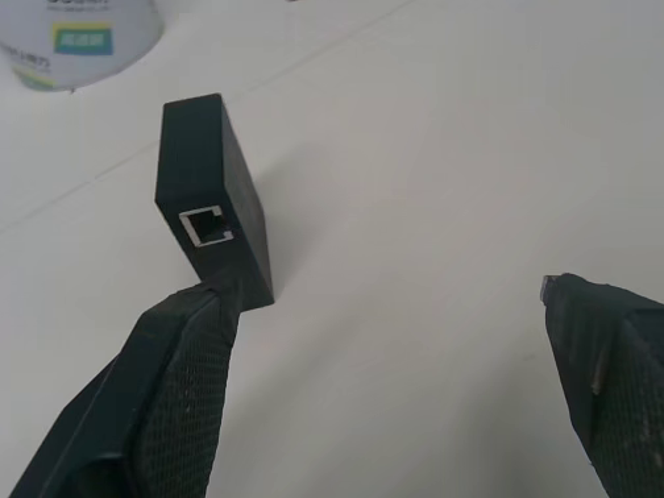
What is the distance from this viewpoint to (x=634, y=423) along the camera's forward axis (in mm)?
68

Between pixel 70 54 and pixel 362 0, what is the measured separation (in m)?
0.17

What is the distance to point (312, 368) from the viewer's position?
5.93 inches

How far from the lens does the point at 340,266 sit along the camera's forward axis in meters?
0.18

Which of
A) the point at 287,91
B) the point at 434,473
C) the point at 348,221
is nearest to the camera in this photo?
the point at 434,473

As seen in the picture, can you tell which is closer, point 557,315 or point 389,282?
point 557,315

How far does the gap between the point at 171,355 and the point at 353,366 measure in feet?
0.28

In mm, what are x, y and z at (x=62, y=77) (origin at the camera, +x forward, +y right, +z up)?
(289, -148, 95)

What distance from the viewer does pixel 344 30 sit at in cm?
29.3

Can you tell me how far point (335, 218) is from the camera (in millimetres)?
193

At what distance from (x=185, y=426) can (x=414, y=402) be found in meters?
0.07

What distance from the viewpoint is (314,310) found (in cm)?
16.8

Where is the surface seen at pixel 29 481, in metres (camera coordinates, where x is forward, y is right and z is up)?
(0.059, -0.034, -0.026)

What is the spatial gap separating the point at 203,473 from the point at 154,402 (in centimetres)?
2.2

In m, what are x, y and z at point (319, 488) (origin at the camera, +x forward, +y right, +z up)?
(0.114, -0.003, -0.053)

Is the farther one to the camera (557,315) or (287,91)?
(287,91)

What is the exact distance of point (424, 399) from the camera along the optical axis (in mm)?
132

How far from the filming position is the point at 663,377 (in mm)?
62

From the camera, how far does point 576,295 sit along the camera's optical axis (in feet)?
0.28

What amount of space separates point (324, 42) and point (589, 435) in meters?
0.26

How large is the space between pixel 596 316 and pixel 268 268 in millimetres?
117

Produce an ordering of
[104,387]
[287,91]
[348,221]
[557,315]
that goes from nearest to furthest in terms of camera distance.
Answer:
[104,387], [557,315], [348,221], [287,91]

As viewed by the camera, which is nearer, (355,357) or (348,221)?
(355,357)
